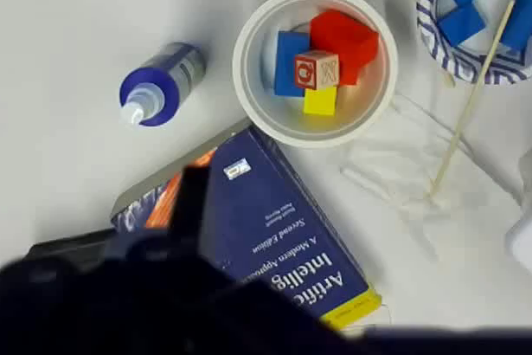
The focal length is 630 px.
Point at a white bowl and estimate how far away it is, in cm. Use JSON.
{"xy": [285, 13], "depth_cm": 62.2}
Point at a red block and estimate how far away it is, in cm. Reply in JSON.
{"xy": [343, 36], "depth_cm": 59.0}
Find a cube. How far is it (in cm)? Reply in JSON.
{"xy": [316, 62], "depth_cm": 59.4}
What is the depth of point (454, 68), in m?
0.614
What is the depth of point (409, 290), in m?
0.714
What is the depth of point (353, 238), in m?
0.701
